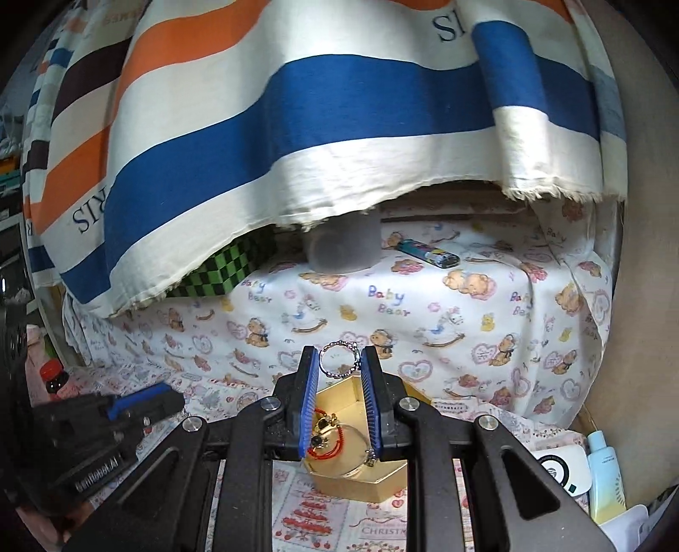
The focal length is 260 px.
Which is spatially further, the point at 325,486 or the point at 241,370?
the point at 241,370

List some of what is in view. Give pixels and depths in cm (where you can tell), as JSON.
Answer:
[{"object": "silver beaded ring bracelet", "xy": [337, 359]}, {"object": "grey cylinder", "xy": [343, 251], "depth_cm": 23.6}, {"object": "green checkered box", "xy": [221, 271], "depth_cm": 22.7}, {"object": "lighter", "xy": [429, 252], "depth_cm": 23.2}, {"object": "lotion tube", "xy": [607, 475]}, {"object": "red-capped bottle", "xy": [55, 377]}]

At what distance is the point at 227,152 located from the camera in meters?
0.188

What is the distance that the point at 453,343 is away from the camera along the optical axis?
0.718ft

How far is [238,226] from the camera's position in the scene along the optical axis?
0.218 metres

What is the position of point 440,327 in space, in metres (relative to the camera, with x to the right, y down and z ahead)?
(0.088, 0.036, 0.214)

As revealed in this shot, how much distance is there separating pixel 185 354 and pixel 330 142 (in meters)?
0.336

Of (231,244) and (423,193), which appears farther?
(423,193)

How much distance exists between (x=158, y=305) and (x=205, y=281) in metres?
0.135

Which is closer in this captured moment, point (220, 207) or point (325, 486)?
point (325, 486)

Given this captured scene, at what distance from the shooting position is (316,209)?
0.156m

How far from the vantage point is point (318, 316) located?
247mm

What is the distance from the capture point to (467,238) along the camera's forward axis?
0.277m

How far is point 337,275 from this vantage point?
237 mm

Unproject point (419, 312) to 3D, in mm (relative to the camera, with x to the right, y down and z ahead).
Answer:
(67, 22, 213)

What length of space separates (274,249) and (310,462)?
10.24 inches

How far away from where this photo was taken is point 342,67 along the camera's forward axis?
4.82 inches

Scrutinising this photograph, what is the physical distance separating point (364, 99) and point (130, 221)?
198 mm
